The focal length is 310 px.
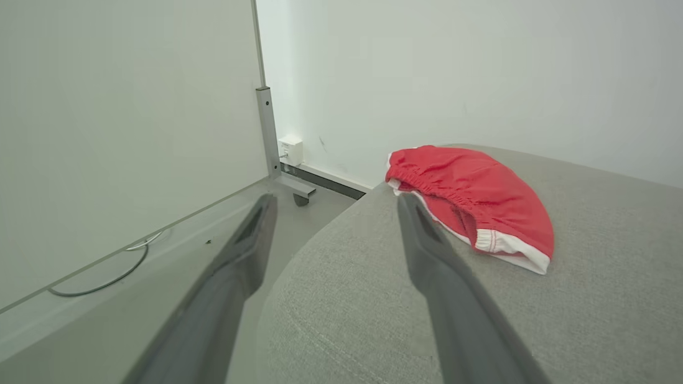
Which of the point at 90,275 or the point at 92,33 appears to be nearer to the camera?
the point at 92,33

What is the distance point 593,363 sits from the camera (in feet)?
0.69

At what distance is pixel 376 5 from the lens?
2.478 ft

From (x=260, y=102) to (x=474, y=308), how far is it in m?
0.94

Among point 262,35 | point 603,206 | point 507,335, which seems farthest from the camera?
point 262,35

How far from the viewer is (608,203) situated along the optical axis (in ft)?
1.18

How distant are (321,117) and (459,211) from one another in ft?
2.43

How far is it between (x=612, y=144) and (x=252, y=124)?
0.88 metres

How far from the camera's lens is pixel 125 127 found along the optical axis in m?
0.66

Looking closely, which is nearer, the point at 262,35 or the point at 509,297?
the point at 509,297

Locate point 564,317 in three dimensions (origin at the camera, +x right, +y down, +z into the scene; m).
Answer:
(0.181, 0.102, 0.240)

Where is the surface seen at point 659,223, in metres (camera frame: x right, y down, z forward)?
(0.350, 0.034, 0.320)

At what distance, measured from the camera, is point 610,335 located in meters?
0.22

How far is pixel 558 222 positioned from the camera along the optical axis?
334 millimetres

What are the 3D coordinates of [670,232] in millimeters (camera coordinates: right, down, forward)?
(347, 43, 306)

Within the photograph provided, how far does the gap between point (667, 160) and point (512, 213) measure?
0.47 m

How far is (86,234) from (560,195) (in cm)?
92.7

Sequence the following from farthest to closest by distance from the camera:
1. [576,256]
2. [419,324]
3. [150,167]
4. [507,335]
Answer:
[150,167]
[576,256]
[419,324]
[507,335]

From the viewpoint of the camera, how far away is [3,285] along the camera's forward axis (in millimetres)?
572

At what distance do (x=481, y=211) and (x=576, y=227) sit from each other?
11.4 cm

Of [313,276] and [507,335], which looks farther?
[313,276]

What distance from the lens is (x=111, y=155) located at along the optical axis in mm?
660

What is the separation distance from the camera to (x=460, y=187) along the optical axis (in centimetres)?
35.8
